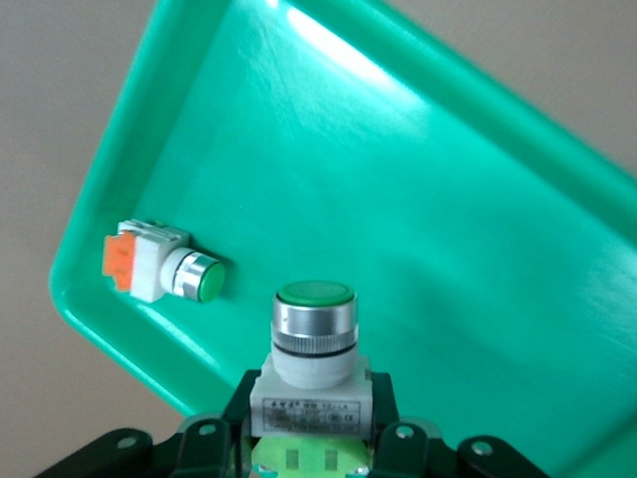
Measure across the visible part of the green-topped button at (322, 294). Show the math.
True size ≈ 2.5 cm
Edge pixels: (278, 294), (354, 294)
Size in pixels = 354 - 278 = 76 px
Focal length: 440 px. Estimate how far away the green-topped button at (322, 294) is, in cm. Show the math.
Depth = focal length * true size / size in pixels = 440 * 2.5 / 76 = 14.5 cm
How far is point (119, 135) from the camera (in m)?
0.23
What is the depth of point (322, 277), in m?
0.25
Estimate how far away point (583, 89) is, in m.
0.19
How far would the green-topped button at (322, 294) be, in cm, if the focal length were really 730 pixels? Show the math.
Depth = focal length * true size / size in pixels = 730 * 2.5 / 76 = 24.0 cm
